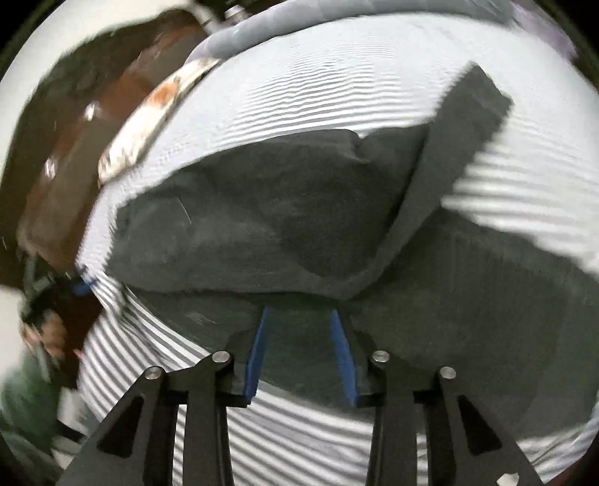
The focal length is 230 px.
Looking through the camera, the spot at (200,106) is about 19.9in away.
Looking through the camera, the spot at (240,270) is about 8.5in away.
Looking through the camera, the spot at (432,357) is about 5.1in away.
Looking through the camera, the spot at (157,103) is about 22.6in away.
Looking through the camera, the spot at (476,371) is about 4.2in away.
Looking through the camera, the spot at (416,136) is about 6.9in away.
